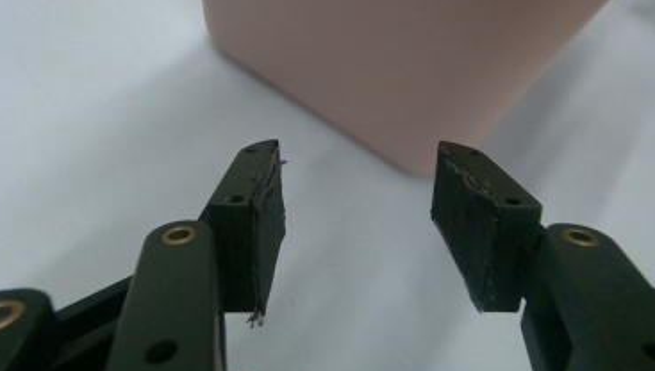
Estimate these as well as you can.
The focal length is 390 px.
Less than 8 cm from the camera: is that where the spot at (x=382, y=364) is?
no

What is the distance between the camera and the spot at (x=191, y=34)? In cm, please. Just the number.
20.5

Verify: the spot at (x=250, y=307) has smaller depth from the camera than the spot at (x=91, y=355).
no

